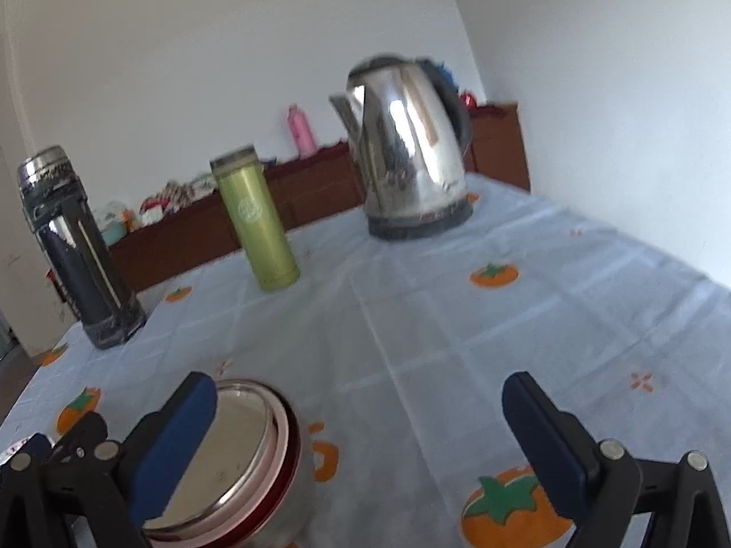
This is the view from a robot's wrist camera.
[request] In photo terms, if a rope tied to the green tumbler is pulled rightwards, does the green tumbler move away from the centre or toward the centre?
[reply] toward the centre
[request] If the green tumbler and the steel kettle traded places, would the steel kettle then be on the left or right of the green tumbler in the photo?
[reply] left
